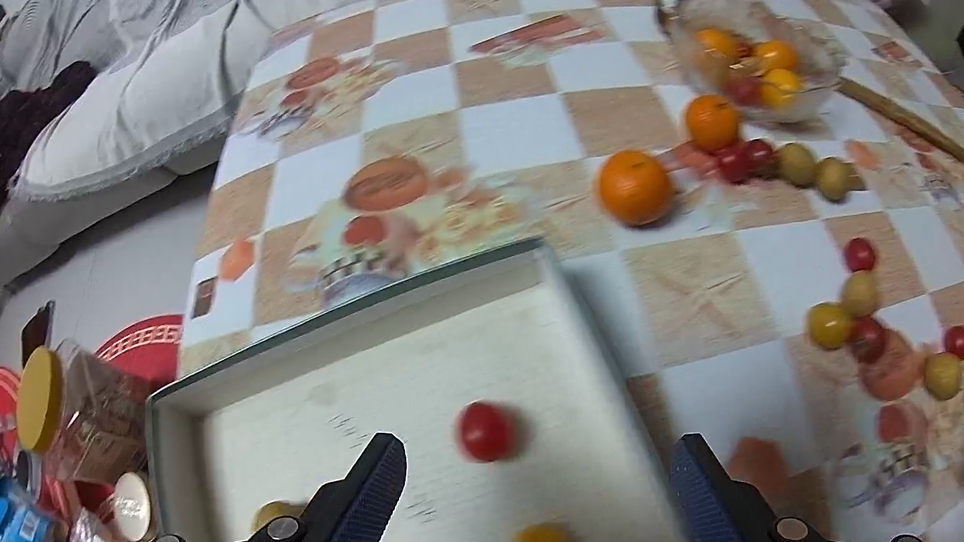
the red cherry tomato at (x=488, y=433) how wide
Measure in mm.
22 millimetres.
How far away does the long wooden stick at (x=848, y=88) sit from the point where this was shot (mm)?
266 millimetres.
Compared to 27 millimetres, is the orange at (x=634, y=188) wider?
Yes.
